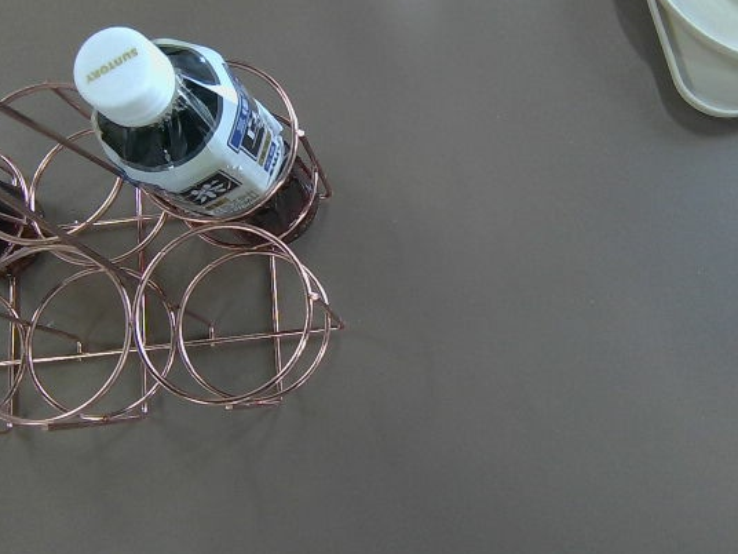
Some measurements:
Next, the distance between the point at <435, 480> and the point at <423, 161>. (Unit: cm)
~20.7 cm

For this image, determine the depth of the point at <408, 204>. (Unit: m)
~0.429 m

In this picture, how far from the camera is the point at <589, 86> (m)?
~0.433 m

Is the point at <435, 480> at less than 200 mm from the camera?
No

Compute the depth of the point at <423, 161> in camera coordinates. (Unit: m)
~0.433 m

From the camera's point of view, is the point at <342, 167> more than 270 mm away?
Yes

